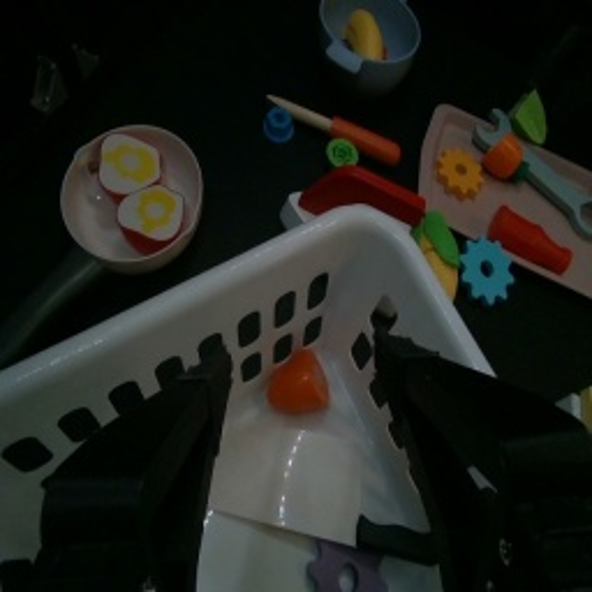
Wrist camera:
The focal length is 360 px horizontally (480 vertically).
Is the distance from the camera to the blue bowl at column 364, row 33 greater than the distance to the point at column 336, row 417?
yes

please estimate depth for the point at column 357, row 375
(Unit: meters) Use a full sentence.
The estimated depth of the point at column 357, row 375 from the camera is 0.278 m.

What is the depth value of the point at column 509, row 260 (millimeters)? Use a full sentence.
The point at column 509, row 260 sits 350 mm from the camera.

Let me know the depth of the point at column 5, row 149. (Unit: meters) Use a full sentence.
The camera sees the point at column 5, row 149 at a depth of 0.329 m.

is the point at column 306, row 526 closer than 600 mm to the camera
yes

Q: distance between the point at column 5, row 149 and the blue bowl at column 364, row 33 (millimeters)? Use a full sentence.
The vector from the point at column 5, row 149 to the blue bowl at column 364, row 33 has a length of 386 mm.

